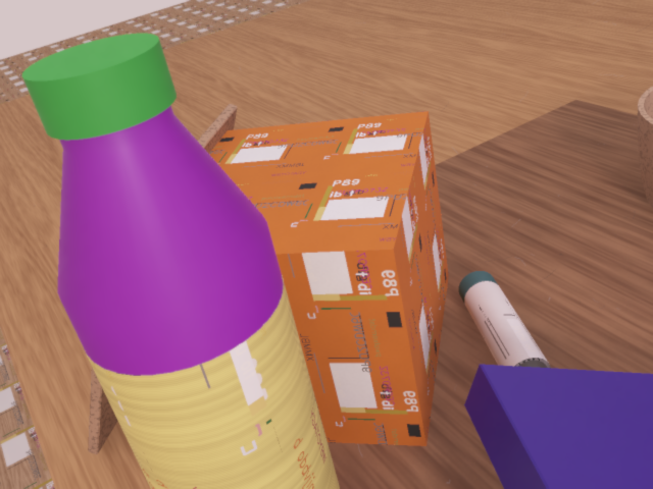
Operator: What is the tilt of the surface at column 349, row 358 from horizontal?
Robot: Roughly 90°
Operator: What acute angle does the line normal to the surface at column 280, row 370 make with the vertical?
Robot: Roughly 90°
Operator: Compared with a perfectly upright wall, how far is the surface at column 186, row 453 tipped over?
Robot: Roughly 0°
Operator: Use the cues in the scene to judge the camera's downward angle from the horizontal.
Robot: Roughly 31°
